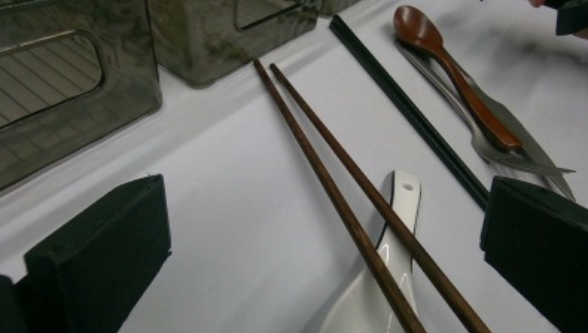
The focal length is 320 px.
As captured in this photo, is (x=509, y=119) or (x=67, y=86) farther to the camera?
(x=509, y=119)

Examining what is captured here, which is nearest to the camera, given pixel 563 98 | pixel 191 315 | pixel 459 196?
pixel 191 315

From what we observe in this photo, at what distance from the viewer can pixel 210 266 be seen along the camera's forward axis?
0.474 feet

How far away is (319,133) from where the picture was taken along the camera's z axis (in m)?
0.205

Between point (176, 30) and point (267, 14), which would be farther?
point (267, 14)

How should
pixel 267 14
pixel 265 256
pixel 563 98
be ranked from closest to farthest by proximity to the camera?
pixel 265 256, pixel 267 14, pixel 563 98

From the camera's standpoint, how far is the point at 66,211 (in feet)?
0.494

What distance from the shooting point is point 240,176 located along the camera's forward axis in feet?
0.589

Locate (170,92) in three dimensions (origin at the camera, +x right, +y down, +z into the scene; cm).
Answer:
(-8.2, -4.9, 21.4)

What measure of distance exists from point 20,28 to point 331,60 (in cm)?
20.5

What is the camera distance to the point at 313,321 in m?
0.136

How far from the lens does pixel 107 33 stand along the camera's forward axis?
148 mm

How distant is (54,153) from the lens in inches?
6.34

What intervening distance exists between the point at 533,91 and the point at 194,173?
0.999ft

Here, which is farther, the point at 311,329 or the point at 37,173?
the point at 37,173

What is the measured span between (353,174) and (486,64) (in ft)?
0.754

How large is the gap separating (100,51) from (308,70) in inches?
5.88

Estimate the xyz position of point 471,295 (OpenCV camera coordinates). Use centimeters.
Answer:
(8.6, 6.2, 15.5)

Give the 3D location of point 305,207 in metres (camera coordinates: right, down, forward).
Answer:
(0.006, 0.022, 0.173)

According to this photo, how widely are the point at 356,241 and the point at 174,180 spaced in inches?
3.86

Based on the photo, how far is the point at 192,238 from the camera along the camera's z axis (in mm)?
152

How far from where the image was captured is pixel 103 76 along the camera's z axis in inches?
6.23

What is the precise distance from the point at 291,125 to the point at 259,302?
0.106 m
